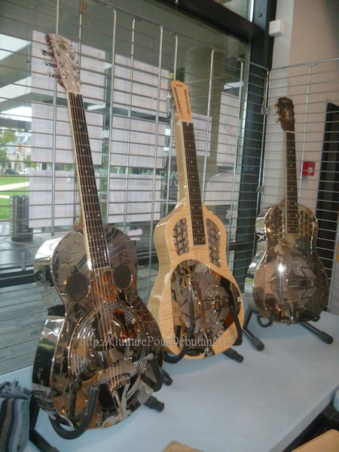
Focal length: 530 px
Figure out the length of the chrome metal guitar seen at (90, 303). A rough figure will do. 0.9 m
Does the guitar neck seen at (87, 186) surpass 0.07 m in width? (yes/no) No
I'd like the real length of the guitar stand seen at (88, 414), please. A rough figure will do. 0.4 m
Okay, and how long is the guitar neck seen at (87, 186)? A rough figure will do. 0.4 m
